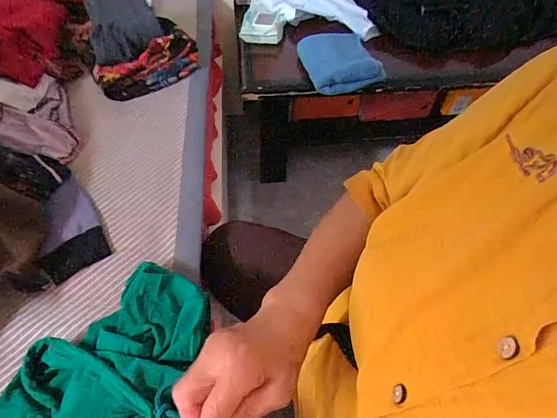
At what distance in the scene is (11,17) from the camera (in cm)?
72.8

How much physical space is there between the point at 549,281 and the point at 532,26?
96.8 cm

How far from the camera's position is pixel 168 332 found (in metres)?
0.441

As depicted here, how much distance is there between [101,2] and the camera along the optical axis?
802 millimetres

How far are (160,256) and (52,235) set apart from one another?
0.527ft

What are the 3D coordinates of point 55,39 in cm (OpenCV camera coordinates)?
(-47.7, -36.3, 78.2)

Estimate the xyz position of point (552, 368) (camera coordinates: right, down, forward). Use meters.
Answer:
(0.140, 0.082, 0.187)

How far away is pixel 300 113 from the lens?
100.9 cm

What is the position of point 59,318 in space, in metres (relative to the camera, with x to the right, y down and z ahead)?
(-0.298, 0.149, 0.497)

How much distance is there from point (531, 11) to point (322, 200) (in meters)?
0.730

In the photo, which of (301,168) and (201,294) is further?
(301,168)

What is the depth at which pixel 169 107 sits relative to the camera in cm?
79.3

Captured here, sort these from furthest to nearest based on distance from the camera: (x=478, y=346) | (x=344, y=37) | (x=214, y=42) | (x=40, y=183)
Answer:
(x=214, y=42), (x=344, y=37), (x=40, y=183), (x=478, y=346)

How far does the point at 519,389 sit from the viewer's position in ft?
0.643

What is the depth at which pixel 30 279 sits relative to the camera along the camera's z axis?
503 mm

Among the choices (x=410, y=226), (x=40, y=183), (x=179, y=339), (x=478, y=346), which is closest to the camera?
(x=478, y=346)

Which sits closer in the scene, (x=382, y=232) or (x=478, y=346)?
(x=478, y=346)

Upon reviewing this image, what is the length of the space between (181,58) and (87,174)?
33.0cm

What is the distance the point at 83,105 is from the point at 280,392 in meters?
0.705

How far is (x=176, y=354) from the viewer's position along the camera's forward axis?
0.420 meters

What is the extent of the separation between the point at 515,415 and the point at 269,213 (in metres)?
1.042

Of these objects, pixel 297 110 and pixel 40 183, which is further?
pixel 297 110

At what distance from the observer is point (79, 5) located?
81.2cm
